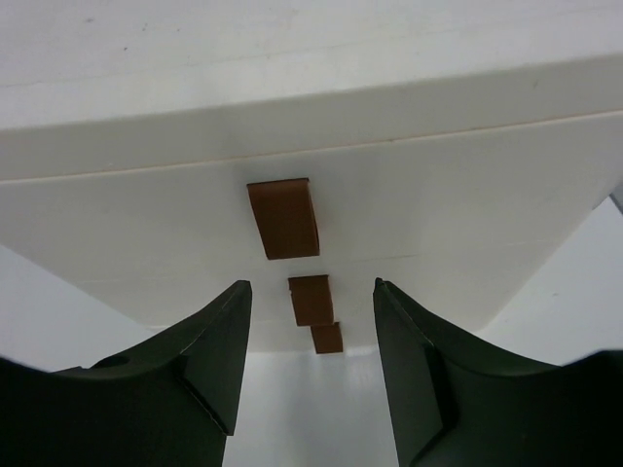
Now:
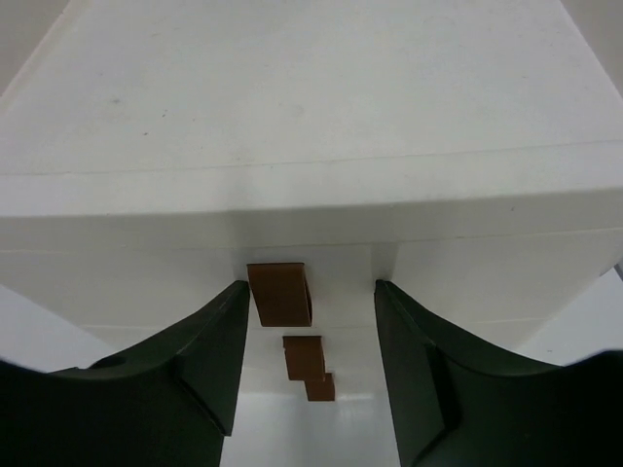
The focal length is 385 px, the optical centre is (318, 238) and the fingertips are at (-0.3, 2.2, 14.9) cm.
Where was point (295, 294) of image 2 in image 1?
[300, 221]
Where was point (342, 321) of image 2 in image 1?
[350, 254]
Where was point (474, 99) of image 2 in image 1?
out of view
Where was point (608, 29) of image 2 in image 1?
out of view
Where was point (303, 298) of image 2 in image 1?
[309, 225]
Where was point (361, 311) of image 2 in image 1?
[370, 241]
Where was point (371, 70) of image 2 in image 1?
out of view
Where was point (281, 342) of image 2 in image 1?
[287, 285]
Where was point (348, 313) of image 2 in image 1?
[357, 244]
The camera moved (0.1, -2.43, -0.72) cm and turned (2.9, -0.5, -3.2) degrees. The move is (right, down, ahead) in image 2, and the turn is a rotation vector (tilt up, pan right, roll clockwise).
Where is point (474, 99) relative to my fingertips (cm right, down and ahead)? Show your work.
Same point in image 1: out of view, so can't triangulate
Depth ≈ 14.3 cm
Right of the camera = (x - centre x) · depth / focal length = (474 - 318) · 14.3 / 385 = 5.8 cm
Down from the camera = (y - centre y) · depth / focal length = (99 - 238) · 14.3 / 385 = -5.2 cm
From the fingertips = (right, down, depth) - fingertips = (5.8, -5.2, 14.3) - (-0.3, 2.2, 14.9) = (6.1, -7.4, -0.6) cm
Would the fingertips close on that exact spot? no
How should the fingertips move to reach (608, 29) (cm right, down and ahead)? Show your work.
Same point in image 1: out of view, so can't triangulate
Depth ≈ 14.6 cm
Right of the camera ≈ 11.2 cm
Down from the camera ≈ -8.0 cm
From the fingertips = (right, down, depth) - fingertips = (11.2, -8.0, 14.6) - (-0.3, 2.2, 14.9) = (11.5, -10.2, -0.3) cm
Would the fingertips close on that exact spot? no
